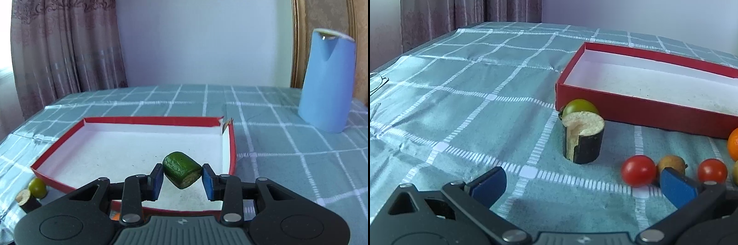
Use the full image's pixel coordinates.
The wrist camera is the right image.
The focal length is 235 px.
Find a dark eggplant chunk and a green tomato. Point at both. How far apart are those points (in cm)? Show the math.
Dark eggplant chunk: pixel (583, 138), depth ≈ 18.1 cm
Green tomato: pixel (580, 107), depth ≈ 21.9 cm
Offset across the image ≈ 2.5 cm
Depth offset = 21.9 - 18.1 = 3.8 cm
Straight-line distance = sqrt(offset across the image^2 + depth offset^2) = sqrt(2.5^2 + 3.8^2) = 4.5 cm
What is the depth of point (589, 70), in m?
0.37
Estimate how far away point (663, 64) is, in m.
0.39
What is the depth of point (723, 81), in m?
0.38
